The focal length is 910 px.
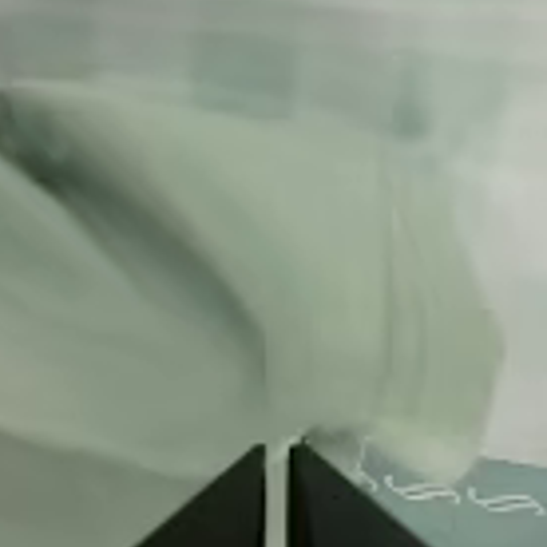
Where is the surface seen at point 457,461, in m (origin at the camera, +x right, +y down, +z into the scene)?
(0.078, 0.080, 0.383)

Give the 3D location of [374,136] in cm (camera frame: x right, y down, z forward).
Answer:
(4.0, -5.4, 35.8)

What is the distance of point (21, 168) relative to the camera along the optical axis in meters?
0.363

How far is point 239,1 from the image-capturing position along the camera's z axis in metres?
0.353

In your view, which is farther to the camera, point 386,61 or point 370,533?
point 386,61

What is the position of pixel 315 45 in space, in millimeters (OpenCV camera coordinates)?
(16, -88, 353)

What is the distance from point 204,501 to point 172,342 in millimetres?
210

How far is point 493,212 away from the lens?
1.180 feet

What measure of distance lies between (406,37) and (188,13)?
8.5cm

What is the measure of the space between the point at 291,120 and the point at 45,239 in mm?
108

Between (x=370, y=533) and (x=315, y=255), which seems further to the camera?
(x=315, y=255)

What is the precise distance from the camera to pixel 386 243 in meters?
0.362

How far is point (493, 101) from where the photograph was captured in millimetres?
350

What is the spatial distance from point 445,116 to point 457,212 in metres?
0.037

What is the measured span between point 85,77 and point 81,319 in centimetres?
9.7

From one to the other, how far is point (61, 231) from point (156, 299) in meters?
0.046

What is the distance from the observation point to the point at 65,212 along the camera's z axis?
0.360 metres

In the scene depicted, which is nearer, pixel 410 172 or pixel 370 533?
pixel 370 533

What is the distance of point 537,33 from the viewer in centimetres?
34.3

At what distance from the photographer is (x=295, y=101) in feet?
1.178

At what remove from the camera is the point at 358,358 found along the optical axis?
1.214 ft
